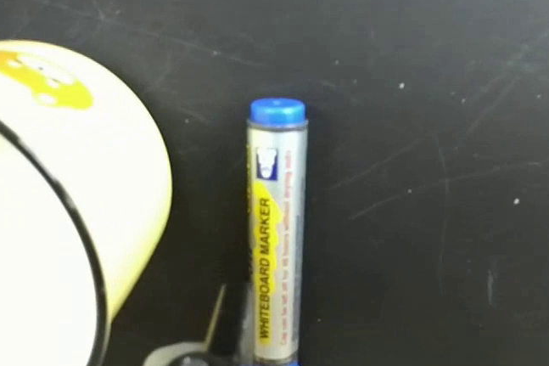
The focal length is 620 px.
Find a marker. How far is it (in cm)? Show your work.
Pixel: (278, 115)
Edges: (251, 247), (301, 247)
Span in the image = 301 - 251 = 50 px
Real span ≈ 1.6 cm
Depth = focal length × real span / span in the image = 620 × 1.6 / 50 = 19.8 cm
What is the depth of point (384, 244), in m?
0.220
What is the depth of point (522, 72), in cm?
19.5
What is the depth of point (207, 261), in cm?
22.6
